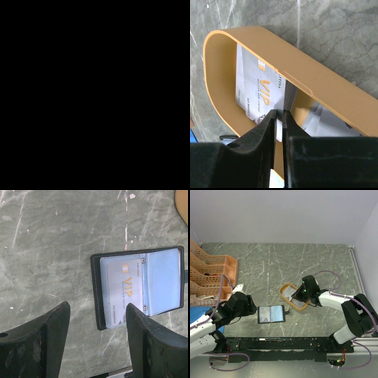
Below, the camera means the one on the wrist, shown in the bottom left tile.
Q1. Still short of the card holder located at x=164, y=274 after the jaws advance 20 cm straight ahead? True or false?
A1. False.

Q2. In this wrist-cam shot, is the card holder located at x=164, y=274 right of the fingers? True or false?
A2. True.

